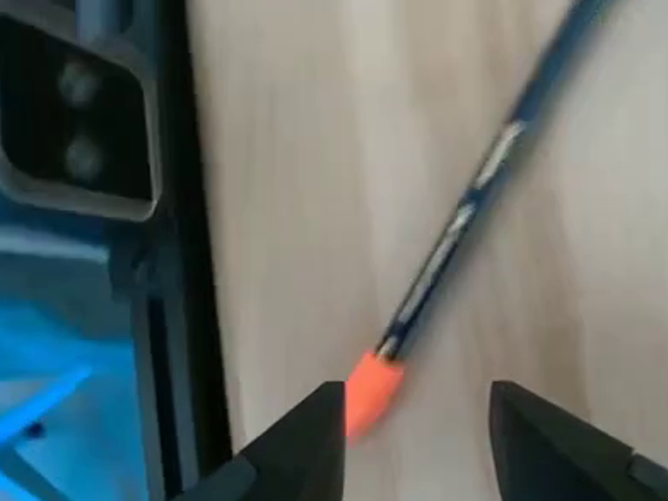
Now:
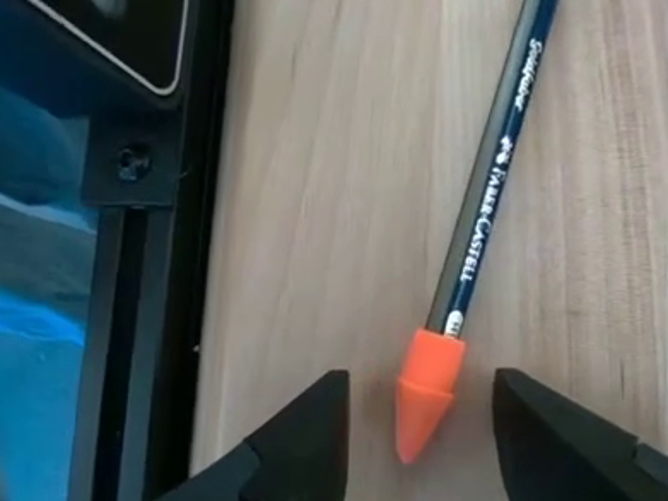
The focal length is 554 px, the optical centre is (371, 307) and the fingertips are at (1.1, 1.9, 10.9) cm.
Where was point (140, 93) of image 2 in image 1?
[132, 221]
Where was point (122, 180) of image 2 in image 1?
[138, 277]
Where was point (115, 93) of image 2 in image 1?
[114, 225]
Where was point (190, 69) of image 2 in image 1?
[168, 187]
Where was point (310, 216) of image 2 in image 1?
[282, 273]
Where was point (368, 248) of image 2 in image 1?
[332, 291]
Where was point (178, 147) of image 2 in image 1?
[174, 242]
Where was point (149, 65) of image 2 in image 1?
[135, 192]
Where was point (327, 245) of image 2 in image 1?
[299, 294]
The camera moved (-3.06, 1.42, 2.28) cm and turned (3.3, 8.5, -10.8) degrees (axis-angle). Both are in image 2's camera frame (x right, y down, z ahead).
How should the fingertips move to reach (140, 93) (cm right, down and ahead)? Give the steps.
In image 1: (132, 221)
Lens distortion: small
Without the rotation = (132, 221) rotated by (-3.3, -8.5, 10.8) degrees = (50, 194)
Parallax in y = 194 - 93 = 101 px
Pixels from centre = 194 - 307 = -113 px
Depth = (focal length * move down - pixels from centre * move ahead) / parallax = (554 * 1.42 - (-113) * 2.28) / 101 = (786.68 - (-257.64)) / 101 = 1044.32 / 101 = 10.3 cm
Right of the camera = (x - centre x) * depth / focal length = (140 - 371) * 10.3 / 554 = -4.3 cm
Down from the camera = (y - centre y) * depth / focal length = (93 - 307) * 10.3 / 554 = -4.0 cm
Offset = (right, down, depth) - fingertips = (-4.3, -4.0, 10.3) - (1.1, 1.9, 10.9) = (-5.4, -5.9, -0.6) cm
Is that point where the fingertips would close? no
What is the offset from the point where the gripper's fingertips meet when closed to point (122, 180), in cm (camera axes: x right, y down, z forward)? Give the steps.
In image 1: (138, 277)
Lens distortion: small
Without the rotation = (138, 277) rotated by (-3.3, -8.5, 10.8) degrees = (43, 253)
Parallax in x = 43 - 122 = -79 px
Pixels from centre = 43 - 371 = -328 px
Depth = (focal length * move right - pixels from centre * move ahead) / parallax = (554 * (-3.06) - (-328) * 2.28) / (-79) = (-1695.24 - (-747.84)) / (-79) = -947.4 / (-79) = 12.0 cm
Right of the camera = (x - centre x) * depth / focal length = (122 - 371) * 12.0 / 554 = -5.4 cm
Down from the camera = (y - centre y) * depth / focal length = (180 - 307) * 12.0 / 554 = -2.8 cm
Offset = (right, down, depth) - fingertips = (-5.4, -2.8, 12.0) - (1.1, 1.9, 10.9) = (-6.5, -4.7, 1.1) cm
Is that point where the fingertips would close? no
